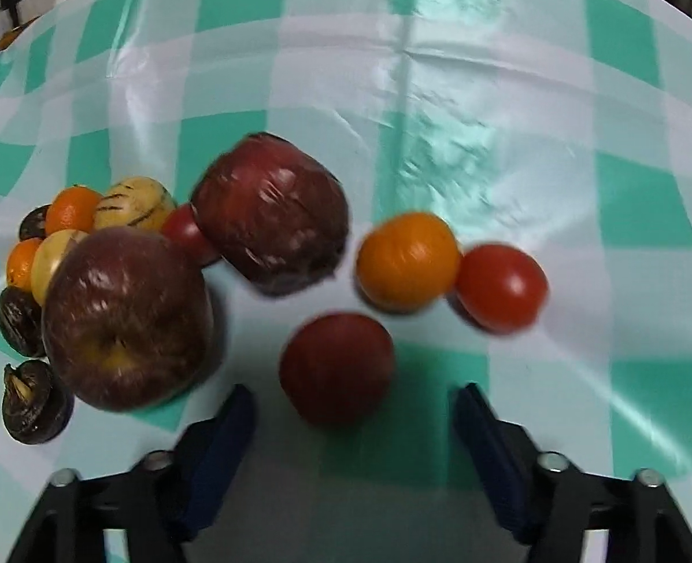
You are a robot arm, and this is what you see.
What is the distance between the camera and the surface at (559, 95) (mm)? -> The surface at (559, 95) sits about 139 mm away.
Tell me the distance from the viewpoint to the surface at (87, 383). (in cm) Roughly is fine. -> Its depth is about 9 cm.
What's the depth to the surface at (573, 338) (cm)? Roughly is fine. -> That's 13 cm.
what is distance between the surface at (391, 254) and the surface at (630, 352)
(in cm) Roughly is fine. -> About 11 cm apart.
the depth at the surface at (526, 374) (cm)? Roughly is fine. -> Somewhere near 13 cm.
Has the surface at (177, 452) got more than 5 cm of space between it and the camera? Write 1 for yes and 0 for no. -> 1
